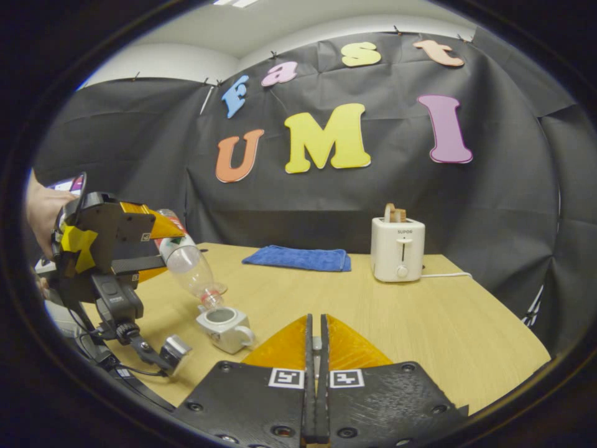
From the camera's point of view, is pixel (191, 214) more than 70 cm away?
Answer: yes
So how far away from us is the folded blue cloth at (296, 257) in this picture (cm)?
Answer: 69.4 cm
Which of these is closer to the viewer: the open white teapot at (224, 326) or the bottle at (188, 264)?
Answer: the open white teapot
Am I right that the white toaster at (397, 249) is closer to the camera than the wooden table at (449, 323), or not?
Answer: no
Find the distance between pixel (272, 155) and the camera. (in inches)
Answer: 36.3 in
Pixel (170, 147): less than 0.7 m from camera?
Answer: no
